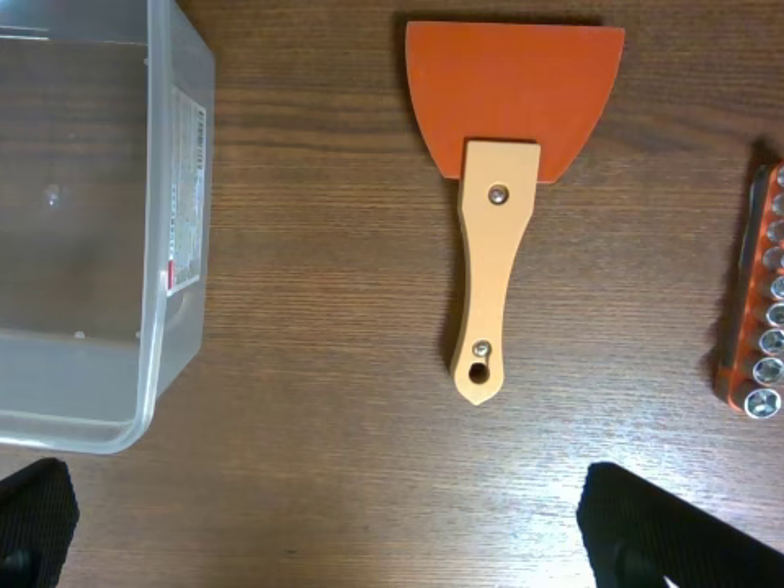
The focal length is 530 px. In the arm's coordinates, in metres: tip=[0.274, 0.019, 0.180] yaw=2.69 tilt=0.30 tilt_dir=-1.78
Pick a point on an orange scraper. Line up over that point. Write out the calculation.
Orange scraper: at (510, 80)
Where the gripper would land: (350, 309)
Gap right in the picture: about 0.074 m
Gap up in the picture: about 0.113 m
Picture right, in the arm's axes = (cos(yaw), sin(yaw)) = (cos(2.69), sin(2.69)) = (-0.900, 0.436)
Picture up, in the arm's axes = (-sin(yaw), cos(yaw)) = (-0.436, -0.900)
Move = gap right * picture right + gap up * picture up = 0.074 * (-0.900, 0.436) + 0.113 * (-0.436, -0.900) = (-0.116, -0.069) m
Goal = tip + move = (0.274, 0.019) + (-0.116, -0.069) = (0.158, -0.050) m
Length of the move = sqrt((-0.116)^2 + (-0.069)^2) = 0.135 m
Lined up before moving (within 0.02 m)? 0.135 >= 0.02, so no
